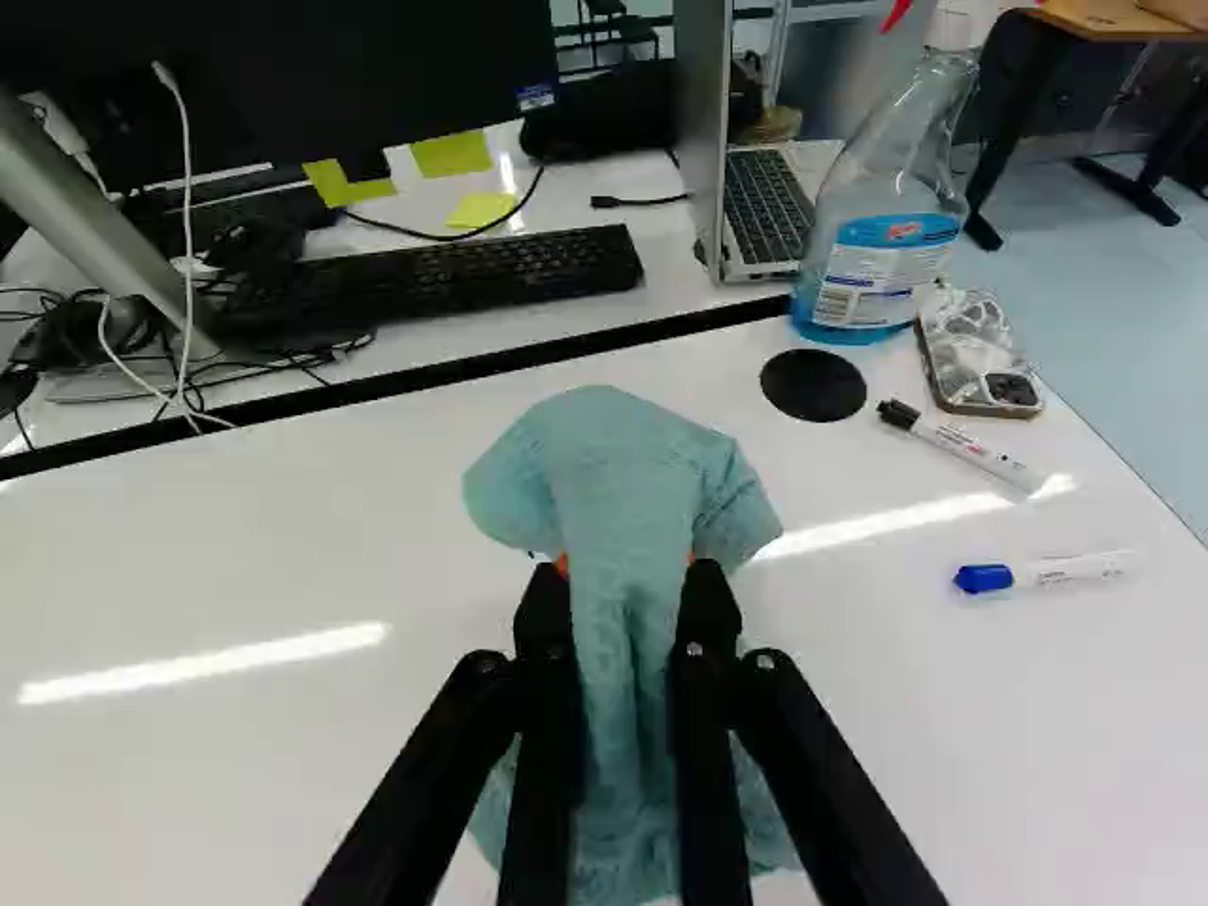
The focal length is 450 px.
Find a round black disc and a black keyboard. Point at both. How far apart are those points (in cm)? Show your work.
Round black disc: pixel (812, 385), depth ≈ 39.3 cm
Black keyboard: pixel (435, 282), depth ≈ 45.7 cm
Gap in the image plane ≈ 37.5 cm
Depth gap = 45.7 − 39.3 = 6.4 cm
Total distance = √(gap in the image plane² + depth gap²) = √(37.5² + 6.4²) = 38.0 cm
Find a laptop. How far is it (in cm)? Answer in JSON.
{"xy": [752, 212], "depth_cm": 52.2}
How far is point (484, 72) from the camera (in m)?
0.385
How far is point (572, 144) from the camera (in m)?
0.637
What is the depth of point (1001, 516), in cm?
31.3
